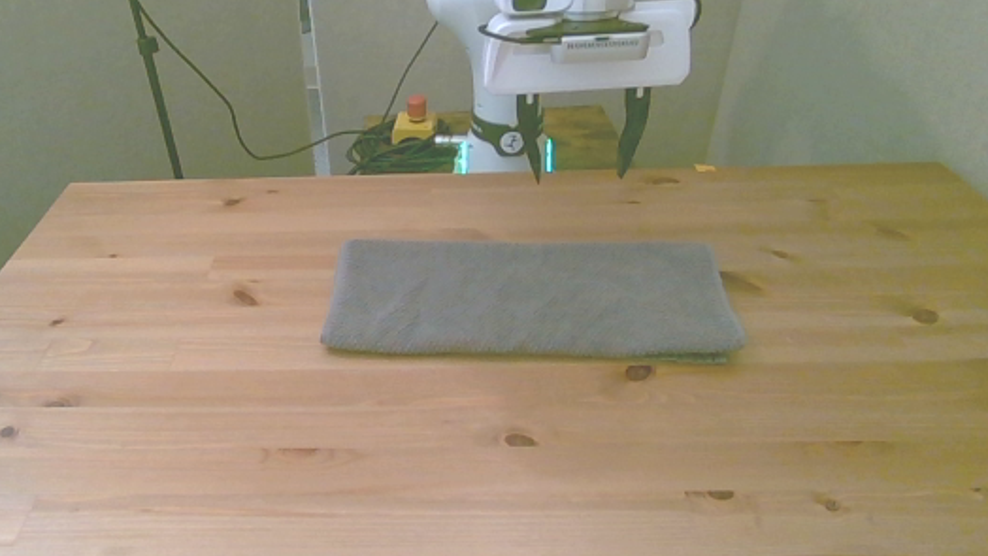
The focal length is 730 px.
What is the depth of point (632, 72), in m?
0.706
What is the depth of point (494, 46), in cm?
69.2
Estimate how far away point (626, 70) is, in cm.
70.6
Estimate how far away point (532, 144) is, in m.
0.750
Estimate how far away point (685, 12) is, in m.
0.682
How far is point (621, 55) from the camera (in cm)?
69.9
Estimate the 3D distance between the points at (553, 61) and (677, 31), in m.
0.117
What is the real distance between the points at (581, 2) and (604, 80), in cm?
8.8
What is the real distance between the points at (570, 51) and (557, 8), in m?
0.052
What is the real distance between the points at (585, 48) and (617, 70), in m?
0.039
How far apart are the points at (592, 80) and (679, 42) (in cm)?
8.5
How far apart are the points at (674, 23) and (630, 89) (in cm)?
7.2
